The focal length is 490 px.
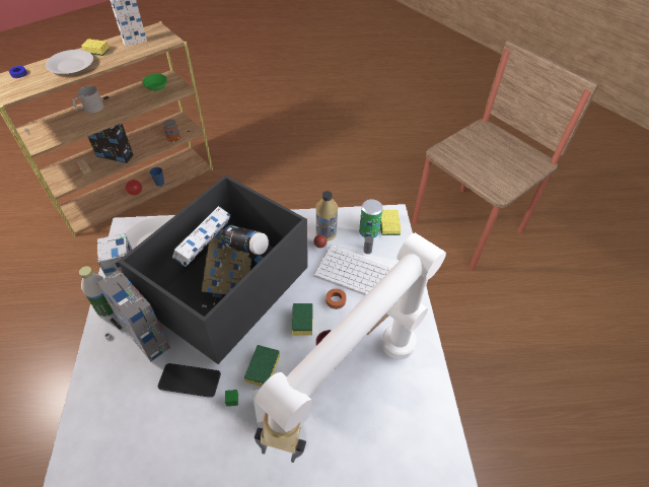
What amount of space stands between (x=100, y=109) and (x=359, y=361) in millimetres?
1749

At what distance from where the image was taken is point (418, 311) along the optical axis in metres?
1.186

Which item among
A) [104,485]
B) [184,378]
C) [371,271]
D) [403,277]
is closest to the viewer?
[403,277]

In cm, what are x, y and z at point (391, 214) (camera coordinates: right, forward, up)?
(22.3, 164.0, 9.6)

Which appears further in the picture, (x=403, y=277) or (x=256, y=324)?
(x=256, y=324)

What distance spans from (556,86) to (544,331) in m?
1.026

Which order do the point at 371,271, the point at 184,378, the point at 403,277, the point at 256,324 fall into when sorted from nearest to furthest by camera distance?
the point at 403,277 → the point at 184,378 → the point at 256,324 → the point at 371,271

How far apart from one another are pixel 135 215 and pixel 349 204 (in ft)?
3.650

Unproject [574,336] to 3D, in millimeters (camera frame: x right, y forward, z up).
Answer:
(1082, 2142, -402)

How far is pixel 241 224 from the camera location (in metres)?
1.586

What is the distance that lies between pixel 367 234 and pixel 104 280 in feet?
2.561

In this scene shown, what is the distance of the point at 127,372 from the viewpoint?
129.6 centimetres

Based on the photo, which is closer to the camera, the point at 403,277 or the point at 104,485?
the point at 403,277

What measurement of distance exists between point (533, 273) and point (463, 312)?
43.6cm

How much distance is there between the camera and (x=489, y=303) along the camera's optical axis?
2242mm

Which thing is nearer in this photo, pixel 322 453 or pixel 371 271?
pixel 322 453

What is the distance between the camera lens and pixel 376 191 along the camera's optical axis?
2699mm

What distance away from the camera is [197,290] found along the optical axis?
1461 mm

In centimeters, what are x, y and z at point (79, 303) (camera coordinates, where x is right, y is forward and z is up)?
(-109.2, 220.7, -26.9)

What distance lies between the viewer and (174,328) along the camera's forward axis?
4.397ft

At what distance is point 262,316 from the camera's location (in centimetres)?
140.8

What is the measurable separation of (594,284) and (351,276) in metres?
1.454

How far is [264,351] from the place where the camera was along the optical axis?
1.311m
